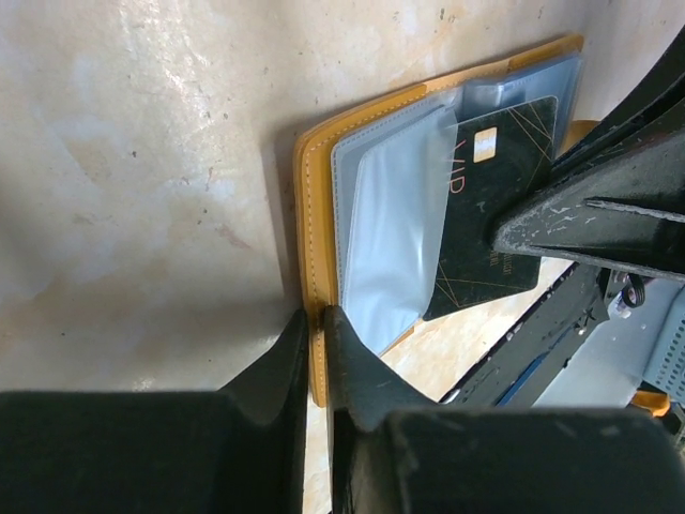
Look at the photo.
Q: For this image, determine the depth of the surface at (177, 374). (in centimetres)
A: 12.5 centimetres
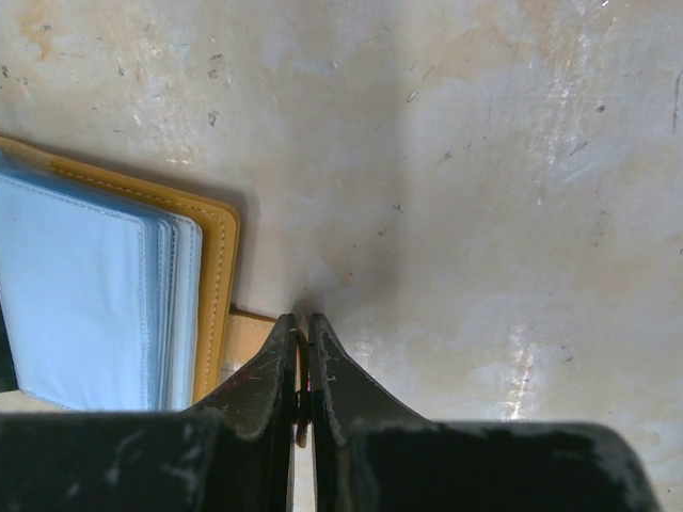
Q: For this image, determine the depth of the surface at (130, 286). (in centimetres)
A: 13.0 centimetres
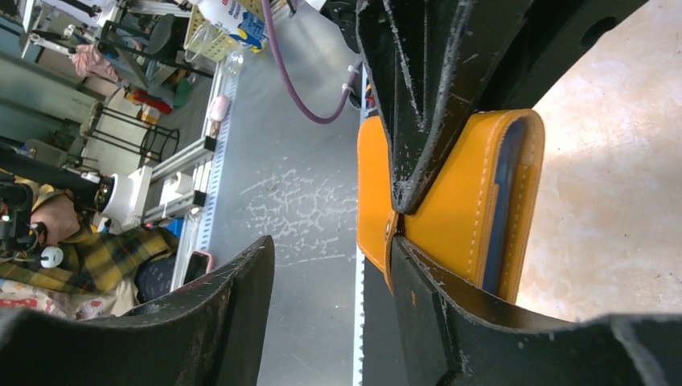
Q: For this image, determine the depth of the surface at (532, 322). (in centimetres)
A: 6.3 centimetres
